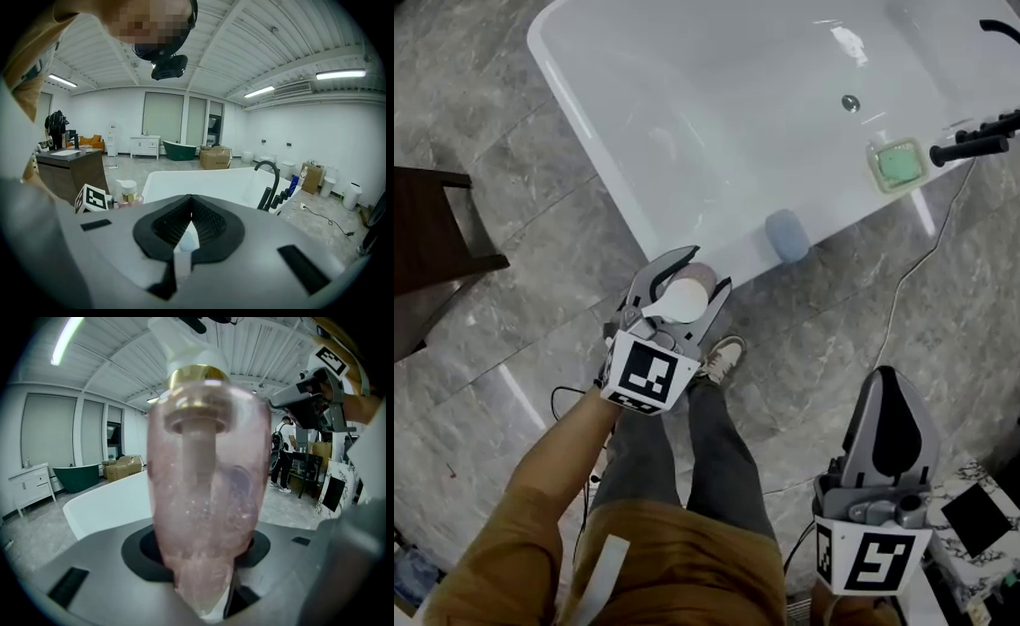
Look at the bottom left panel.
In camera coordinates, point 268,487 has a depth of 1.74m.
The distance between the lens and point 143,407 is 3.19m.
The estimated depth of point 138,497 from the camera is 0.70m.
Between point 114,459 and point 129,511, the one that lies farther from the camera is point 114,459.
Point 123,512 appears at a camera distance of 0.52m.
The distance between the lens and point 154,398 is 2.42m.
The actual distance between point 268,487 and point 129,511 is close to 2.47m.
